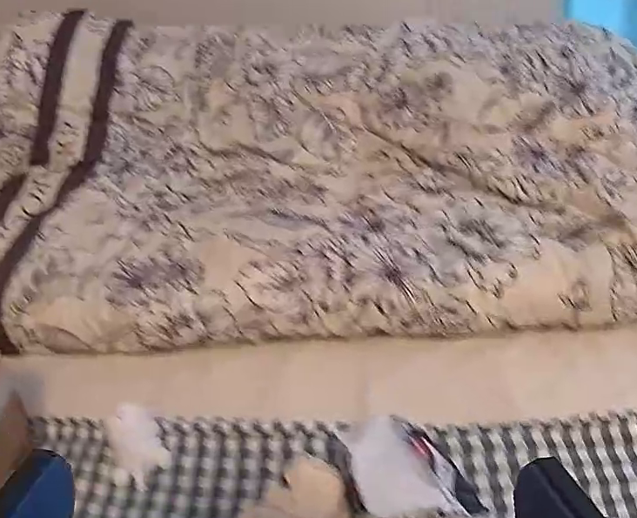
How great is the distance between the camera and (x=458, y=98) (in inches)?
27.12

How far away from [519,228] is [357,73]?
0.369m

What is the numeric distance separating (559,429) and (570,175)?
1.041 ft

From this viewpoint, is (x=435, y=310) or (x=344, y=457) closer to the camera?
(x=344, y=457)

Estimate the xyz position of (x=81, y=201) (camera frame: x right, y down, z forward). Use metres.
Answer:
(-0.333, -0.086, 0.704)

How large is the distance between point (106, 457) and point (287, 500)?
18.3cm

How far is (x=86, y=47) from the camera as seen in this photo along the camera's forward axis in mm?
837

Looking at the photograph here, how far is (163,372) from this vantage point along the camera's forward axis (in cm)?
53.3

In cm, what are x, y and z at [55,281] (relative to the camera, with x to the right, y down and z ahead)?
(-30.6, 2.2, 57.4)

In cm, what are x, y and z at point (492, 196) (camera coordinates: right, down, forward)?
(20.4, -7.6, 60.9)

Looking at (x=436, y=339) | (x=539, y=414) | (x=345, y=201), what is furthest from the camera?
(x=345, y=201)

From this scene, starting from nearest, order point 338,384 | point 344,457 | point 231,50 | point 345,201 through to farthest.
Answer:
point 344,457 → point 338,384 → point 345,201 → point 231,50

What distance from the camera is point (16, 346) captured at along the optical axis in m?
0.567

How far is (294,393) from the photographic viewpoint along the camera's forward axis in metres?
0.495

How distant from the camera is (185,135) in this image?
81.2 centimetres

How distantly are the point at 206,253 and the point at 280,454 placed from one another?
0.240 metres

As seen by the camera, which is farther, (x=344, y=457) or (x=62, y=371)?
(x=62, y=371)

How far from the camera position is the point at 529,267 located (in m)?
0.514

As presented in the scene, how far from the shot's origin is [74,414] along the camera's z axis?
0.485m

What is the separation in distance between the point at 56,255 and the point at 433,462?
1.665 feet

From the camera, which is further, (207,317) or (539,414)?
(207,317)

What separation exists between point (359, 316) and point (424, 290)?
2.70 inches

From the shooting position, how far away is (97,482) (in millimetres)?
408
